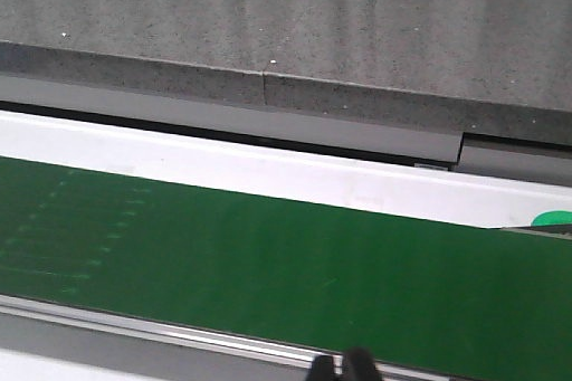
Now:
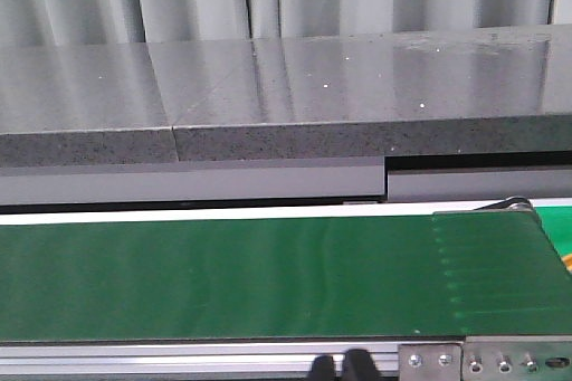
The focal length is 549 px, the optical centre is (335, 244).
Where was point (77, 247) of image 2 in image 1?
[180, 214]
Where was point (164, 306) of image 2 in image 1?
[257, 300]
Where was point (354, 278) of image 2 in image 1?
[420, 298]
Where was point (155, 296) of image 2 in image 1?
[249, 288]
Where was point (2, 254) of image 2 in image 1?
[116, 210]
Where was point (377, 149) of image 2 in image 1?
[458, 123]
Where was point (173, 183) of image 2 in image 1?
[256, 121]
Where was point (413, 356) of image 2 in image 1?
out of view
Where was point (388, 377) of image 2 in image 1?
out of view
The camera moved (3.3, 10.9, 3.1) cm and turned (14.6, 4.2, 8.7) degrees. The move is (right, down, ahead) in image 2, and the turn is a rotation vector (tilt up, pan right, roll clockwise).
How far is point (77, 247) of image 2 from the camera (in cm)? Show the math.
Match in image 1: (180, 214)
Lens distortion: small
Corrected for the turn = (180, 214) rotated by (-14.6, -4.2, -8.7) degrees = (139, 384)
Disparity in y = 384 - 247 = 137 px
Pixels from centre = 384 - 244 = 140 px
Depth = (focal length * move down - pixels from centre * move ahead) / disparity = (549 * 10.9 - 140 * 3.1) / 137 = (5984.1 - 434) / 137 = 5550.1 / 137 = 40.5 cm
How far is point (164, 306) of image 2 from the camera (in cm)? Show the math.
Match in image 1: (257, 300)
Lens distortion: small
Corrected for the turn = (257, 300) rotated by (-14.6, -4.2, -8.7) degrees = (230, 465)
Disparity in y = 465 - 306 = 159 px
Pixels from centre = 465 - 244 = 221 px
Depth = (focal length * move down - pixels from centre * move ahead) / disparity = (549 * 10.9 - 221 * 3.1) / 159 = (5984.1 - 685.1) / 159 = 5299 / 159 = 33.3 cm
